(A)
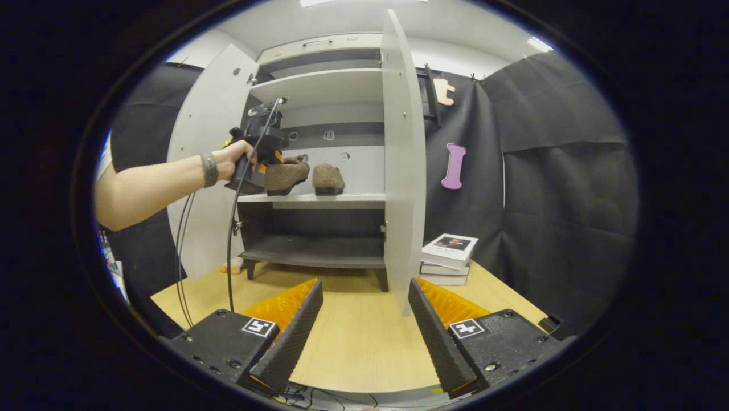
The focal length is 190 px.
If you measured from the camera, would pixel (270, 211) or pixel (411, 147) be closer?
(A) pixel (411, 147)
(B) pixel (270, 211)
(A)
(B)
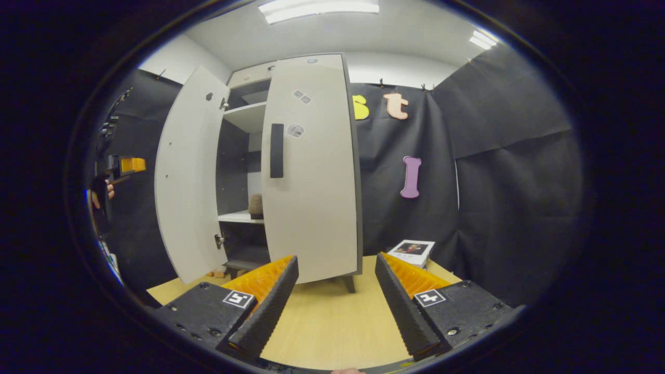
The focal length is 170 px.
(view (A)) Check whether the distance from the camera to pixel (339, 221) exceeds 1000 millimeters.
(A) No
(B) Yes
(A)
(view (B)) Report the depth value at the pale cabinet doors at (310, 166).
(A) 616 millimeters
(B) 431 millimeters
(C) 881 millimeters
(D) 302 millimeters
(B)
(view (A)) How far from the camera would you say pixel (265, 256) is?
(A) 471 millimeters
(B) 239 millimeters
(A)
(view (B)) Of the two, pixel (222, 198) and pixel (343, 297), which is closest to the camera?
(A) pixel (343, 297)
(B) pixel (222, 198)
(A)
